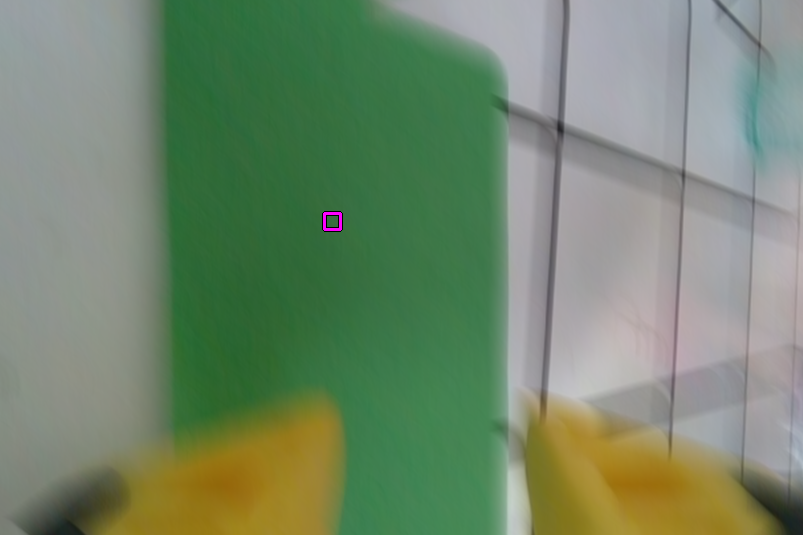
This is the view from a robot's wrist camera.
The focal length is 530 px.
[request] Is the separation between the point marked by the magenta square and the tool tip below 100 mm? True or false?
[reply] True
